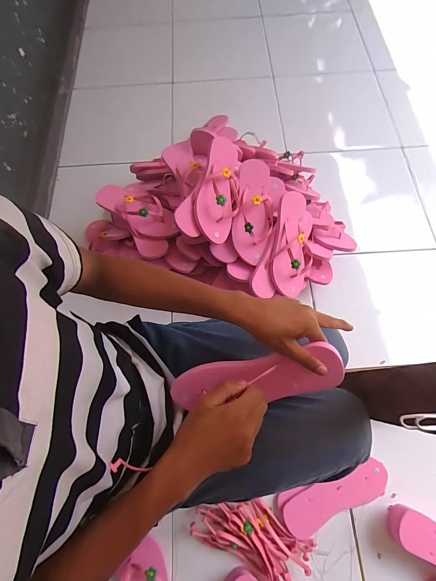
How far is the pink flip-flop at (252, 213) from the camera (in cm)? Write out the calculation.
Edge pixels: (260, 161), (247, 264)
Actual span ≈ 25.0 cm
Apparent span = sqrt((260 - 247)^2 + (264 - 161)^2) = 104 px
Focal length ≈ 290 px
Depth = focal length * actual span / apparent span = 290 * 25.0 / 104 = 69.7 cm
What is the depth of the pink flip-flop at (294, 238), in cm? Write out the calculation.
Edge pixels: (299, 192), (288, 297)
Actual span ≈ 25.5 cm
Apparent span = sqrt((299 - 288)^2 + (297 - 192)^2) = 106 px
Depth = focal length * actual span / apparent span = 290 * 25.5 / 106 = 69.8 cm
